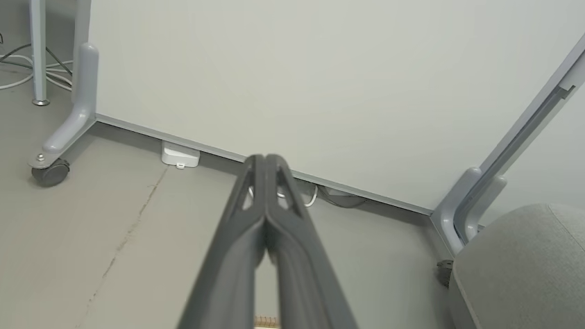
**Question:** Quick one: point (x=123, y=159) or point (x=132, y=243), which is farther out from the camera?
**Answer:** point (x=123, y=159)

**Question:** How far from the camera would you say point (x=70, y=151) is? In inches, please.
**Answer:** 29.8

**Question:** Which is nearer to the camera, would you say: point (x=42, y=159) or point (x=567, y=109)?
**Answer:** point (x=42, y=159)

